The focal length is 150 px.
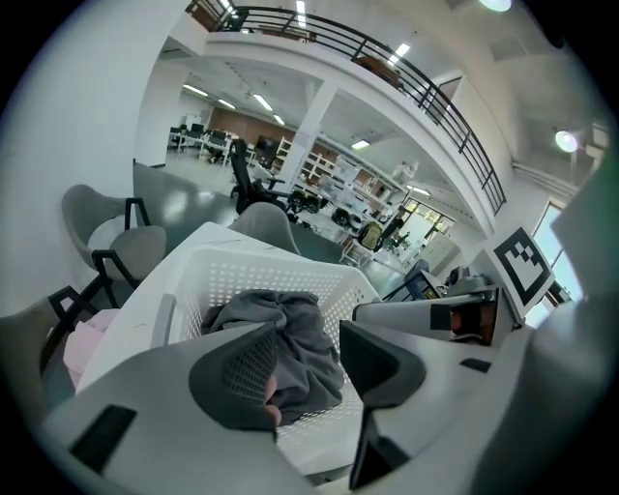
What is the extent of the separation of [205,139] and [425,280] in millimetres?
7652

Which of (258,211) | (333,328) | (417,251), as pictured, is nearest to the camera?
(333,328)

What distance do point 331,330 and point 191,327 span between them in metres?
0.338

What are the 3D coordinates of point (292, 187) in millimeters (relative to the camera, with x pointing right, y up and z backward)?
(-278, 1103, -2461)

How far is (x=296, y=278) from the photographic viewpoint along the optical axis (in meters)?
0.289

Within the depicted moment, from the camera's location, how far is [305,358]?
22.7 centimetres

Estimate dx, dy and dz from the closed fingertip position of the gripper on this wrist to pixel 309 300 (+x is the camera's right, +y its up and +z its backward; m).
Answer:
(-0.006, -0.057, -0.197)

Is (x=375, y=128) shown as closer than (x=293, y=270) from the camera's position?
No

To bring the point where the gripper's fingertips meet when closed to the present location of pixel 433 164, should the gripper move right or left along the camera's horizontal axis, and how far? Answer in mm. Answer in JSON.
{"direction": "right", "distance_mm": 2413}

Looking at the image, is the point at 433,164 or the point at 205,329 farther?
the point at 433,164

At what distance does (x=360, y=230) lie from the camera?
236.7cm

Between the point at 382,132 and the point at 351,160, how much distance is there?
165.2 cm

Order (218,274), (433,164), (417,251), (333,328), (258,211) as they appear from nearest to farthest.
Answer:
(218,274), (333,328), (258,211), (433,164), (417,251)

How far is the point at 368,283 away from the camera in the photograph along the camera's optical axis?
1.044 feet

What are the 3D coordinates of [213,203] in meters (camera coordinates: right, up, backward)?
(-1.758, 0.851, -2.372)

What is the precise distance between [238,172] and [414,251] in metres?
5.670

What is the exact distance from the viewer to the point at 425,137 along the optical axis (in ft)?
5.693

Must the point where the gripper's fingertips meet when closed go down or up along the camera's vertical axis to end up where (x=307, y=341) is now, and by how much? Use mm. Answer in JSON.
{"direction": "down", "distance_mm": 122}

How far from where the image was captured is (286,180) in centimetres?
226.0

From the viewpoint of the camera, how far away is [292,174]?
2.208 metres

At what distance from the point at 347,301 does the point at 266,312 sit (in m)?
0.208

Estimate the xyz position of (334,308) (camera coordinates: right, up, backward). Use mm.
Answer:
(71, -165, -385)

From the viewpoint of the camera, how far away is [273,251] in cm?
61.0

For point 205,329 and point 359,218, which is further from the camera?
point 359,218

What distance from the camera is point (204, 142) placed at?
13.644ft

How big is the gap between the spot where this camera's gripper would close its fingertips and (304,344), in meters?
0.188

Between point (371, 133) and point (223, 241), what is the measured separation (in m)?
4.273
